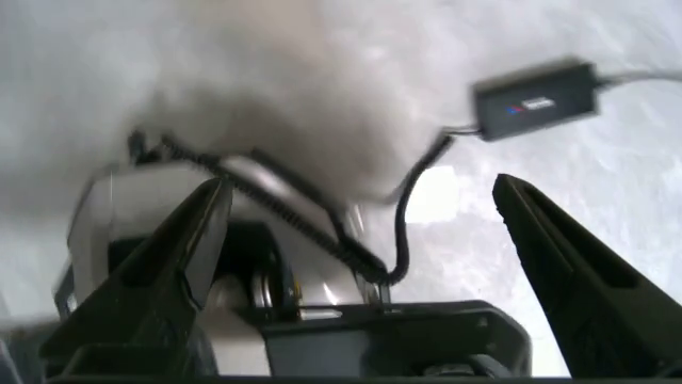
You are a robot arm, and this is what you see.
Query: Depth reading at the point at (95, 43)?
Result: 678 mm
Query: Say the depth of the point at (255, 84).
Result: 690 mm
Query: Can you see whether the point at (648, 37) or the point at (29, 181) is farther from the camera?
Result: the point at (29, 181)
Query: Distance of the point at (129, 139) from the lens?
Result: 716 mm
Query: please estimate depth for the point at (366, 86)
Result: 674 mm
